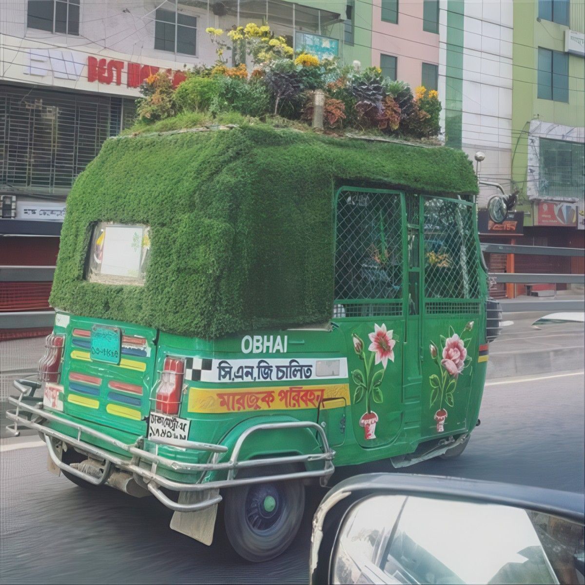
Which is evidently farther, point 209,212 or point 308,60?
point 308,60

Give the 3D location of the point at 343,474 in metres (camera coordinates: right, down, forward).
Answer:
(0.36, 1.28, 5.26)

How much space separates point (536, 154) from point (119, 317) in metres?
21.9

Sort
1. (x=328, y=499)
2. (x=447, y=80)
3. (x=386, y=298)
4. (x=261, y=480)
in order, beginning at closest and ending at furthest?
1. (x=328, y=499)
2. (x=261, y=480)
3. (x=386, y=298)
4. (x=447, y=80)

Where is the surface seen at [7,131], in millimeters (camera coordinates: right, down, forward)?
(-6347, -3583, 16703)

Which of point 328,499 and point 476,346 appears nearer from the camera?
point 328,499

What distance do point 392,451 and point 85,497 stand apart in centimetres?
214

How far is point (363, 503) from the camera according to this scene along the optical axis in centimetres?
211

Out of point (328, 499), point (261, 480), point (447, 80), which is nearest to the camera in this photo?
point (328, 499)

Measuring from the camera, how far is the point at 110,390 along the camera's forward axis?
173 inches

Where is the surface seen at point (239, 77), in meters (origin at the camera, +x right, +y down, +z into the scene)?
(-0.36, -1.45, 5.06)

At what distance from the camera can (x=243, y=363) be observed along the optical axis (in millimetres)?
4043

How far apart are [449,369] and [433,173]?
1391 mm

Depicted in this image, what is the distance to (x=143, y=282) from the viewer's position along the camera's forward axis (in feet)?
14.4

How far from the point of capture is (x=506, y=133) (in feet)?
70.4

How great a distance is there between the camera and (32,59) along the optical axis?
16391mm

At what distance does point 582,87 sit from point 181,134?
700 inches

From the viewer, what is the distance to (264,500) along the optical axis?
423 cm

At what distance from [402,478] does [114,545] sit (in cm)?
288

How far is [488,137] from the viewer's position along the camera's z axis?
69.3 ft

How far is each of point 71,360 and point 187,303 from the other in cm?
118

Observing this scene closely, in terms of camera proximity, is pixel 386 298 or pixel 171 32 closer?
pixel 386 298

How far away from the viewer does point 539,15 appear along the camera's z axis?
16.3 metres
